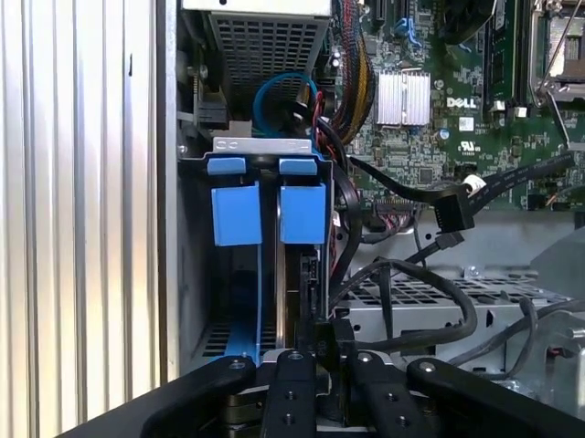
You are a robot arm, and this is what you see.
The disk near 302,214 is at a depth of 6.5 inches.
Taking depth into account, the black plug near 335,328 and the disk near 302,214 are 2.0 inches apart.
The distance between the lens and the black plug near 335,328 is 5.8 inches.
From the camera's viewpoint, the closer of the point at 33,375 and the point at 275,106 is the point at 275,106.
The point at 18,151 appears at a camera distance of 11.7 inches.
